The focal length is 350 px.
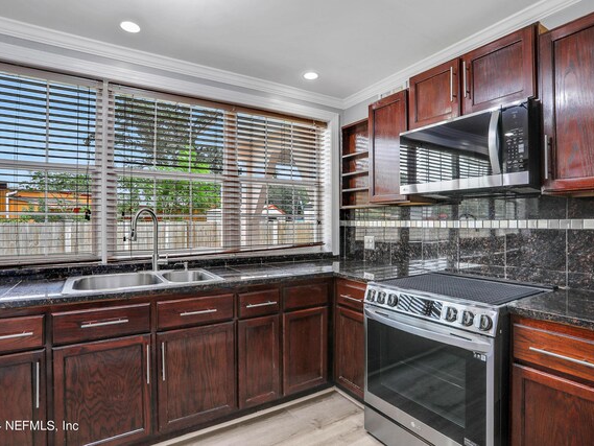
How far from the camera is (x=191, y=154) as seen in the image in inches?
109

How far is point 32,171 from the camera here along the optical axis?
2251 millimetres

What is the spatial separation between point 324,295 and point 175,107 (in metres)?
1.84

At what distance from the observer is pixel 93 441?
1.81 meters

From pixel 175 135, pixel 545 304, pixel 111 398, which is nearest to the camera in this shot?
pixel 545 304

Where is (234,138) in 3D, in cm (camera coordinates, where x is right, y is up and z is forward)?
(-53, 72, 294)

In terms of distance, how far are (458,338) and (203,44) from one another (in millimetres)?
2356

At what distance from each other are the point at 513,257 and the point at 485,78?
1.07m

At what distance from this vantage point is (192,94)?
8.88 ft

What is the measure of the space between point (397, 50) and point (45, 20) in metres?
2.25

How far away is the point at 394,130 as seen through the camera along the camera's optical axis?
8.37 ft

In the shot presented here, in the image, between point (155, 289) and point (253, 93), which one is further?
point (253, 93)

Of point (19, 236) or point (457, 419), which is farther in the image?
point (19, 236)

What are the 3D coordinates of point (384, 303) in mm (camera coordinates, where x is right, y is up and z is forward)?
(508, -465, 2001)

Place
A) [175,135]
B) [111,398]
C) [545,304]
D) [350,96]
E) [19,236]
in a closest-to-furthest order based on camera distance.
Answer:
[545,304]
[111,398]
[19,236]
[175,135]
[350,96]

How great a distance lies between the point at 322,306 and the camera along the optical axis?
8.30 feet

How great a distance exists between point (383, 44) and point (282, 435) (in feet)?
8.53

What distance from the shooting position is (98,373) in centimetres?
182

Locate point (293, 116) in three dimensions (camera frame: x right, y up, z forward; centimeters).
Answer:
(-3, 100, 324)

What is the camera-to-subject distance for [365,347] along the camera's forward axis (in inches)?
84.8

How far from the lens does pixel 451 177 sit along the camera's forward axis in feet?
6.60

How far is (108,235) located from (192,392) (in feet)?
4.03

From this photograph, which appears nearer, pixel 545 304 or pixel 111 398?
pixel 545 304
